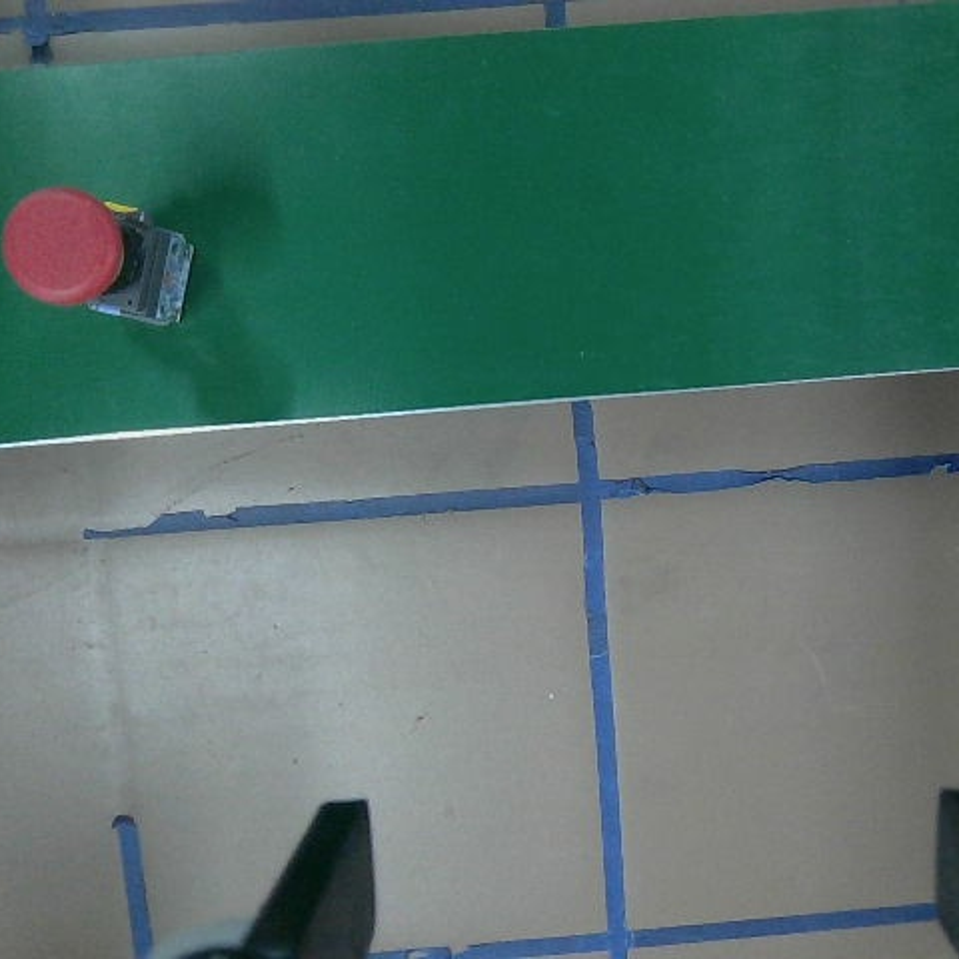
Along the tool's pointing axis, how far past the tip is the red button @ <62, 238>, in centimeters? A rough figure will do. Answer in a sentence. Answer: Along the tool axis, the red button @ <62, 238> sits beyond the tool tip by 17 centimeters.
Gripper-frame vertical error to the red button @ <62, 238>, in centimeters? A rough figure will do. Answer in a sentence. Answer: In the gripper's own frame, the vertical correction needed to align with the red button @ <62, 238> is 12 centimeters up.
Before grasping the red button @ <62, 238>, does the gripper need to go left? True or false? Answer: True.
